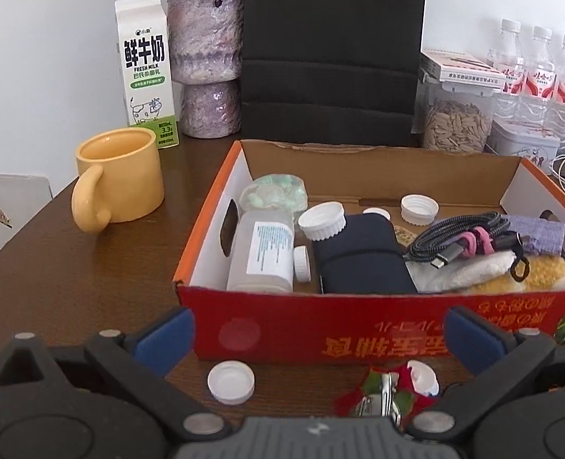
1. What's the z-distance of pixel (27, 62) from the camera?
Approx. 702 mm.
2. What's the camera depth reading for pixel (465, 18)?
Approx. 527 mm.
3. Which of these two is further from the camera: pixel (152, 25), pixel (43, 290)?
Pixel (152, 25).
4. Answer this for the image: pixel (286, 375) closer to the camera than pixel (290, 0)? Write 1 for yes and 0 for no.
1
5. Depth of pixel (309, 214) from the viewer?
Approx. 354 mm.
